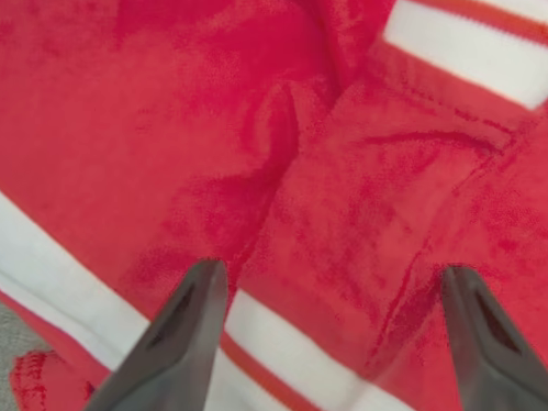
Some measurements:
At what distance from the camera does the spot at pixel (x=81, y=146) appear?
approximately 0.123 m
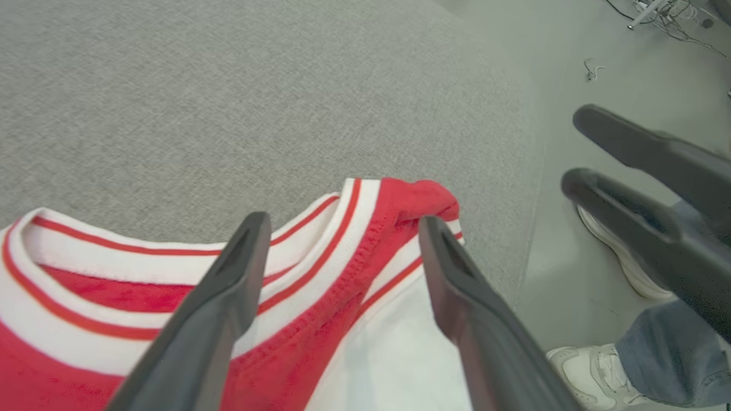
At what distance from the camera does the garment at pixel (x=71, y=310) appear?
approximately 0.112 m
